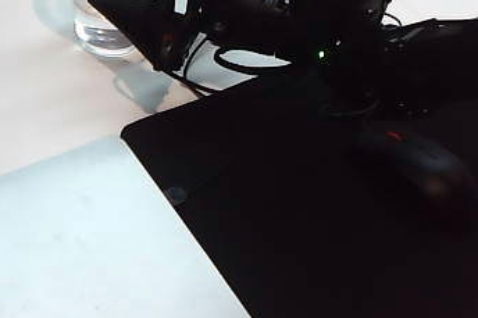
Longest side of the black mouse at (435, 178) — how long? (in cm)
Around 11.1 centimeters.
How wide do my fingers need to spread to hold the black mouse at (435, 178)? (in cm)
Around 5.4 centimeters.
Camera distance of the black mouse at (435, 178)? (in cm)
Around 50.8 centimeters.
